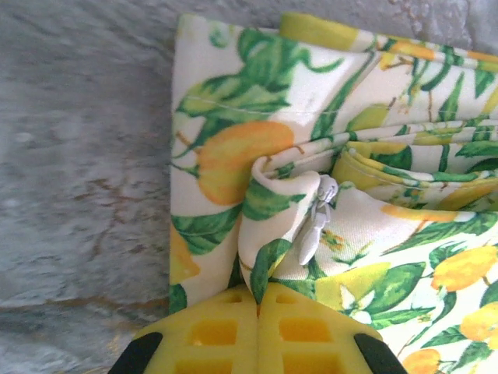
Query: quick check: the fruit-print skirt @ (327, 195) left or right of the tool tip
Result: Hmm, right.
